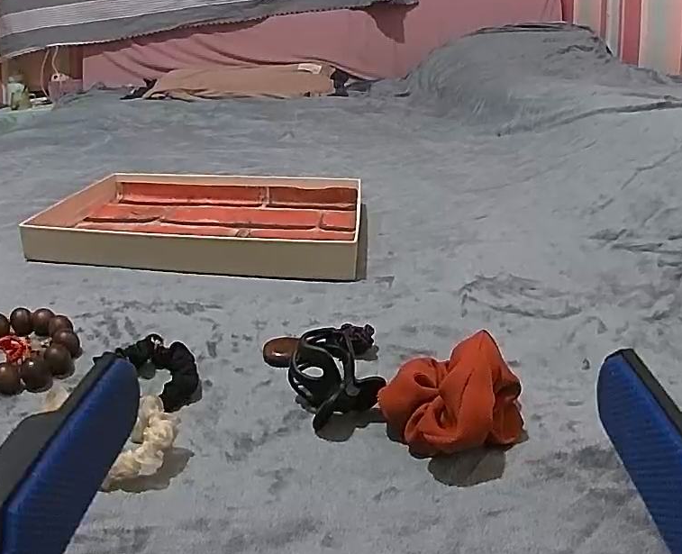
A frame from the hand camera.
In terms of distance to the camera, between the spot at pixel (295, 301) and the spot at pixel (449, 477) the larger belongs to the spot at pixel (295, 301).
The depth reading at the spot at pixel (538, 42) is 1704 mm.
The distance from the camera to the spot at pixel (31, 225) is 479 mm.
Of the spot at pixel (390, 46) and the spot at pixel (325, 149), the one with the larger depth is the spot at pixel (390, 46).
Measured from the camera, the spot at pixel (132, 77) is 2016 mm away.
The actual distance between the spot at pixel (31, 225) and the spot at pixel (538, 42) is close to 1737 mm.
